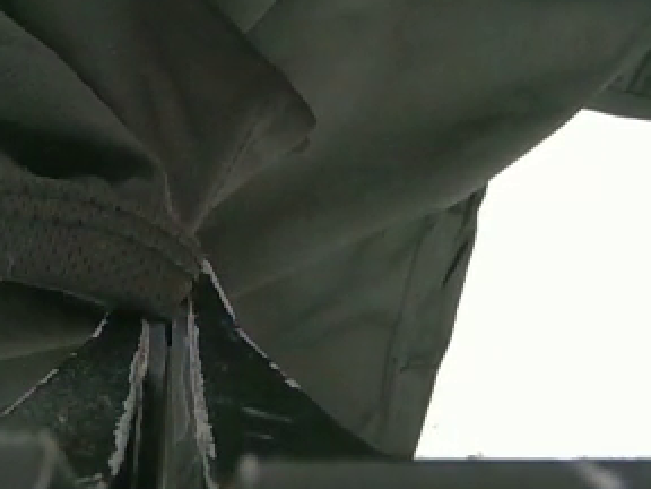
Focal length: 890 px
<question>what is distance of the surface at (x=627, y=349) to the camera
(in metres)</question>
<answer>0.388 m</answer>
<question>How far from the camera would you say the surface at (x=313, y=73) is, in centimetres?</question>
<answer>28.5 cm</answer>
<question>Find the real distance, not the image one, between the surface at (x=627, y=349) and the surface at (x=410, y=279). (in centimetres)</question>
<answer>11.0 cm</answer>
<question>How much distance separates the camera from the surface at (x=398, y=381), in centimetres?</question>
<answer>34.8 cm</answer>
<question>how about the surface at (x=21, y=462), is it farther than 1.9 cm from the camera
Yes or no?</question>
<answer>yes</answer>
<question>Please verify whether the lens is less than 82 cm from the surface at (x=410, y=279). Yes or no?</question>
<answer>yes</answer>
